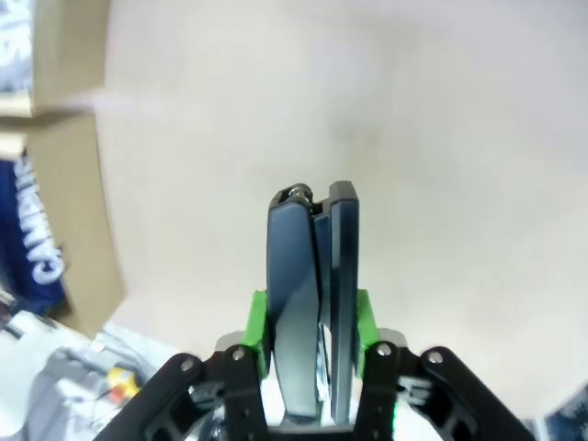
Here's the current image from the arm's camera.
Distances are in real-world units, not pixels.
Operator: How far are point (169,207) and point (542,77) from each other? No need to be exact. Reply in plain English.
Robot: I'd say 13 inches.
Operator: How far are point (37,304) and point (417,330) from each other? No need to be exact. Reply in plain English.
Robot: I'd say 17 inches.
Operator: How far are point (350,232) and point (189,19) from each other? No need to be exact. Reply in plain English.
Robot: I'd say 8 inches.
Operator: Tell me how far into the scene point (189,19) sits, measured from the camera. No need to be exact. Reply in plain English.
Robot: Somewhere near 8 inches.
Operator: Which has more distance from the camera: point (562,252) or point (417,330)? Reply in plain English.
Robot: Point (417,330), by depth.
